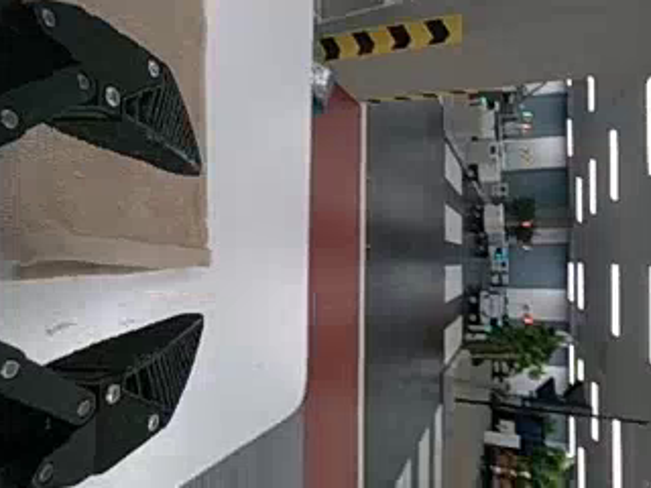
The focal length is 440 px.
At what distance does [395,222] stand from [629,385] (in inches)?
215.60

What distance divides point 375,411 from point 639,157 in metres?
5.55

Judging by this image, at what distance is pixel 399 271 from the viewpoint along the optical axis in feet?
14.09

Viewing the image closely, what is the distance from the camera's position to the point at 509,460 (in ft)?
38.55

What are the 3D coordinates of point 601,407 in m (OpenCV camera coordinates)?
(5.872, 3.496, 8.916)

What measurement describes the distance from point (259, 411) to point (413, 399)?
15.587ft

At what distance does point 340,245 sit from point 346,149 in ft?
2.23

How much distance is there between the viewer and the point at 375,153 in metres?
3.65

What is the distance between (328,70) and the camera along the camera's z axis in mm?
2234

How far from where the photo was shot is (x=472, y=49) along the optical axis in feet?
7.28

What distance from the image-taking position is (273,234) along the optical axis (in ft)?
1.62

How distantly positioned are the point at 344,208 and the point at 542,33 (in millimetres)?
1548

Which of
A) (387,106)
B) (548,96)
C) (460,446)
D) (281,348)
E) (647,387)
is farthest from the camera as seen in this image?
(548,96)

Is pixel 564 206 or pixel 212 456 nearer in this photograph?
pixel 212 456

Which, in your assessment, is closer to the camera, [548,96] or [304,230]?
[304,230]

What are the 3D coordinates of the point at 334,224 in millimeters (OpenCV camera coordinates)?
(65, -126, 2875)

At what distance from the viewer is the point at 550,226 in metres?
13.58

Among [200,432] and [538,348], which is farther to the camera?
[538,348]

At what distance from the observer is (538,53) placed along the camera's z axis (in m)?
2.24

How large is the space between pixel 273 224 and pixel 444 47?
209.7cm

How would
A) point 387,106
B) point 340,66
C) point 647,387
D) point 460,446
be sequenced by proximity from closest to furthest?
point 340,66 < point 387,106 < point 647,387 < point 460,446

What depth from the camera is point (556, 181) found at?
13240 mm

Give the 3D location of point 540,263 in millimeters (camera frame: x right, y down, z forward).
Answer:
(7054, 636, 13961)
